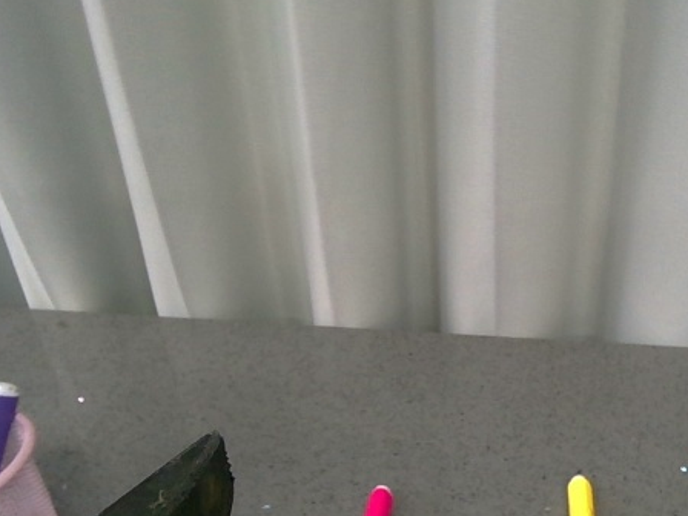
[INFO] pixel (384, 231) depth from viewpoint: 68.8 centimetres
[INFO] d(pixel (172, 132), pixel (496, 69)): 30.7 centimetres
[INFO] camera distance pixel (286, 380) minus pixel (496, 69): 9.6 centimetres
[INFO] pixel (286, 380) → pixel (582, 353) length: 28.4 centimetres
